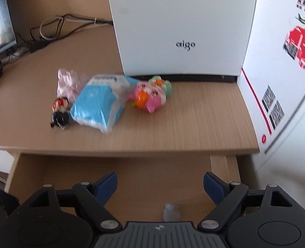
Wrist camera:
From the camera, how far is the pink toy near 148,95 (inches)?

approximately 9.3 inches

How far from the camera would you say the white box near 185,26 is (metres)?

approximately 0.215 metres

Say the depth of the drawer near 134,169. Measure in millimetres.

approximately 330 millimetres

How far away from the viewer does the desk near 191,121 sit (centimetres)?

approximately 24.0 centimetres

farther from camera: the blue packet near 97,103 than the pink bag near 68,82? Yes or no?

no

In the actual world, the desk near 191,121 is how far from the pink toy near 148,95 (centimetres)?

approximately 7.1 centimetres

